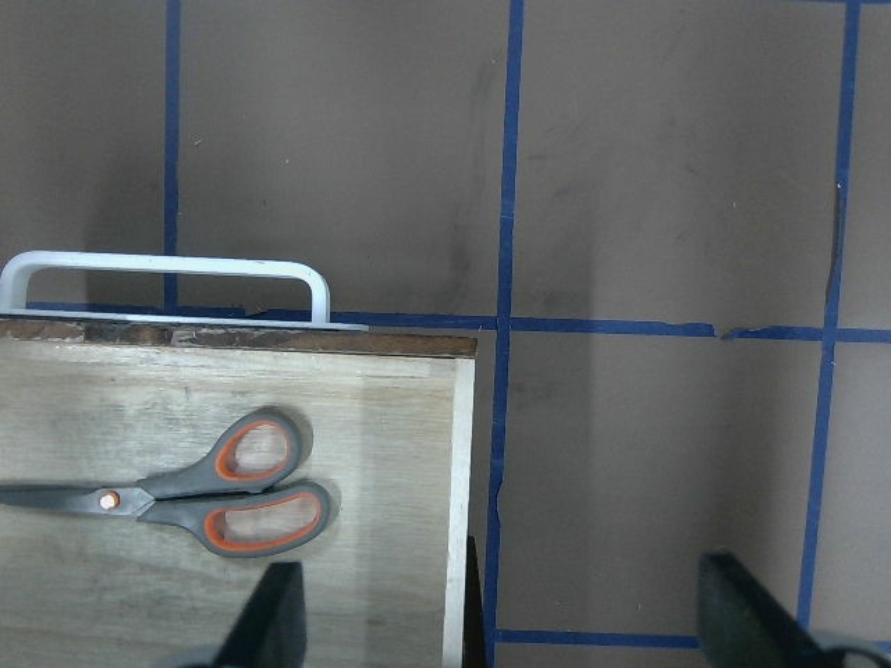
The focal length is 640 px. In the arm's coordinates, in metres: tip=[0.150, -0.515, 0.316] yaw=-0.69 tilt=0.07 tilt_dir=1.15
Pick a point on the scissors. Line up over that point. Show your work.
Scissors: at (210, 503)
Where the gripper would land: (474, 400)
Gap right in the picture ≈ -0.149 m
Gap up in the picture ≈ -0.038 m
Picture right, in the arm's axes = (cos(yaw), sin(yaw)) = (cos(-0.69), sin(-0.69)) = (0.771, -0.637)
Picture up, in the arm's axes = (-sin(yaw), cos(yaw)) = (0.637, 0.771)
Move = gap right × picture right + gap up × picture up = -0.149 × (0.771, -0.637) + (-0.038) × (0.637, 0.771) = (-0.139, 0.066) m
Target = tip + move = (0.150, -0.515) + (-0.139, 0.066) = (0.011, -0.449) m
Length of the move = √((-0.139)² + 0.066²) = 0.154 m
Lined up to begin with (within 0.02 m)? 0.154 ≥ 0.02, so no
